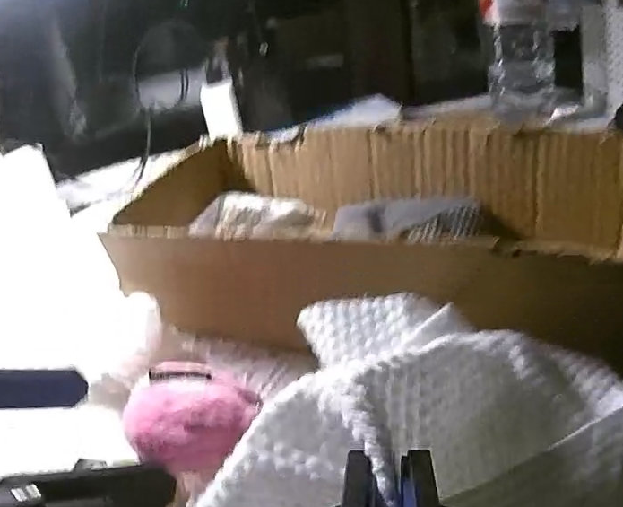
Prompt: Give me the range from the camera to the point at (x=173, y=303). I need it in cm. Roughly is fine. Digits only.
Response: 28

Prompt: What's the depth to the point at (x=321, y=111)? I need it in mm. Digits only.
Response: 530

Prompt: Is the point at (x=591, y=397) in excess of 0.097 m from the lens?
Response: Yes.

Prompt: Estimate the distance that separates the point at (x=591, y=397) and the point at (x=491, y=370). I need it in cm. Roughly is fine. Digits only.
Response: 3

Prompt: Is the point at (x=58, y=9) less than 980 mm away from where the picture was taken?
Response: Yes.

